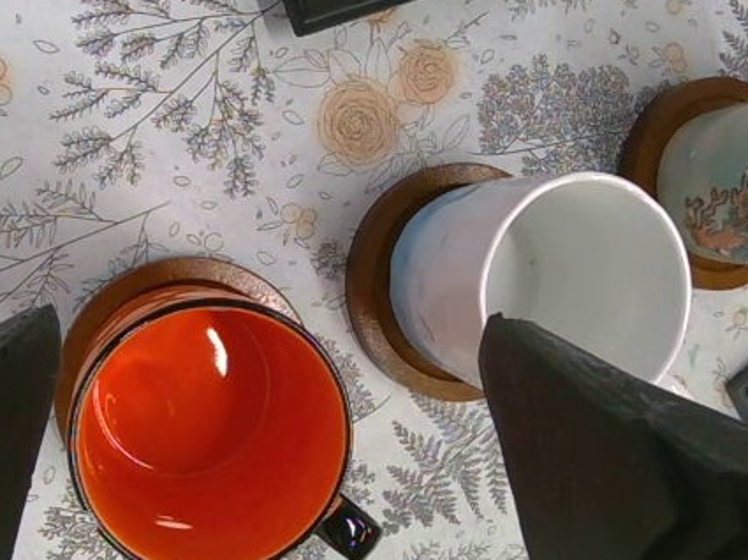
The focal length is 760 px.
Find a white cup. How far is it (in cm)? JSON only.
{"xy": [546, 250], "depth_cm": 34.3}
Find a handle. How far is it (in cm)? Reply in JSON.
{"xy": [349, 532], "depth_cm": 25.9}
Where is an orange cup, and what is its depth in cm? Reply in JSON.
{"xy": [210, 427], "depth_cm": 31.4}
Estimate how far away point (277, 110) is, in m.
0.331
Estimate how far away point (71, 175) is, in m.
0.309
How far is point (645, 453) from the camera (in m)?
0.088
